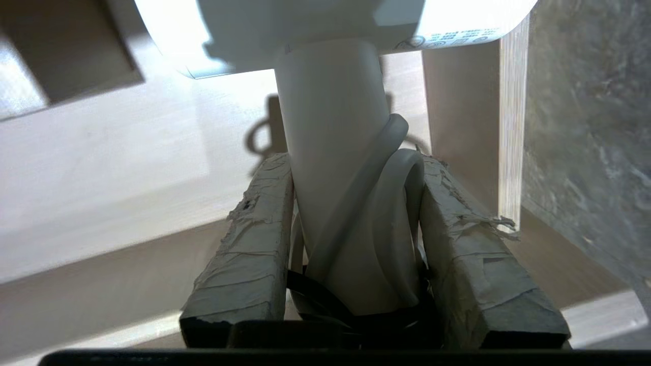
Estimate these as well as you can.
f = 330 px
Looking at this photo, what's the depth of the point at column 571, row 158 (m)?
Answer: 0.309 m
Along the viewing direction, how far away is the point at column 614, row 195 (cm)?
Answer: 27.7 cm
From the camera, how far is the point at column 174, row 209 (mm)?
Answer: 339 mm
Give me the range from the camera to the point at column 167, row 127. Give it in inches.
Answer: 12.0 in
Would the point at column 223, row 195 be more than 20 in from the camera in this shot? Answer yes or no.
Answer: No
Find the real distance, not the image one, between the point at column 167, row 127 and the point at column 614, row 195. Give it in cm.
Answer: 40.6 cm
